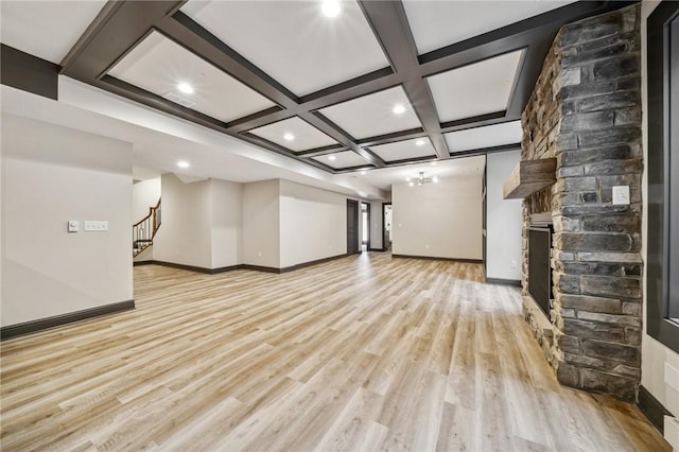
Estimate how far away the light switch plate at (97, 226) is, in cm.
326.0
